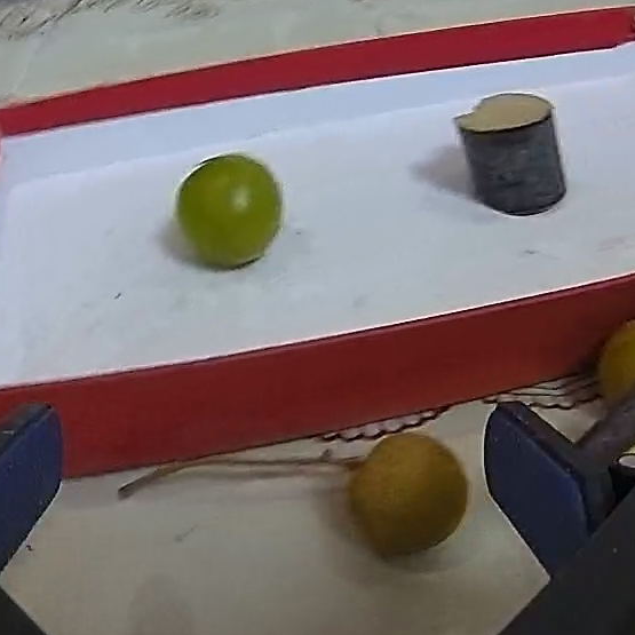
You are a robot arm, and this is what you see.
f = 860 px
**Question:** Does nudging the brown longan @ (x=407, y=493) on its right side, as the camera sees it, move it closer or farther, relative to the round green fruit @ (x=228, y=211)?
**Answer:** Closer.

**Question:** Drawing a vertical line through the brown longan @ (x=407, y=493), how many of the round green fruit @ (x=228, y=211) and the brown longan @ (x=407, y=493) lie strictly to its left in the picture: none or one?
**Answer:** One.

**Question:** Trimming the image from the top edge downward, which of the round green fruit @ (x=228, y=211) or the brown longan @ (x=407, y=493) stays visible longer?
**Answer:** The brown longan.

**Question:** In a Cartesian frame with y pointing up over the image, would subtracting the y of the brown longan @ (x=407, y=493) from the y of the round green fruit @ (x=228, y=211) give a negative or positive number?
**Answer:** Positive.

